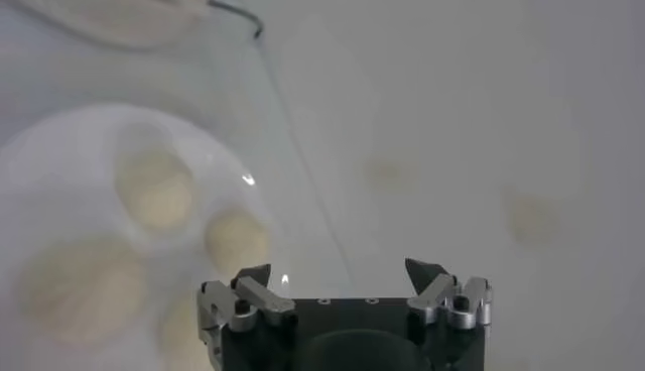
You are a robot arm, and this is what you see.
Question: Tell me how far it is between point (488, 249) and point (605, 63). Answer in inches. A rough figure will do.
Answer: 12

Question: Find the real distance, not the image one, between point (432, 179) and point (623, 189). Answer in inches. A rough figure will do.
Answer: 10

Question: Can you measure point (307, 35) to point (261, 119) in inches? A rough figure will do.
Answer: 7

Question: how far away is point (432, 179) from the camera in this shot
Answer in inches. A rough figure will do.
Answer: 22

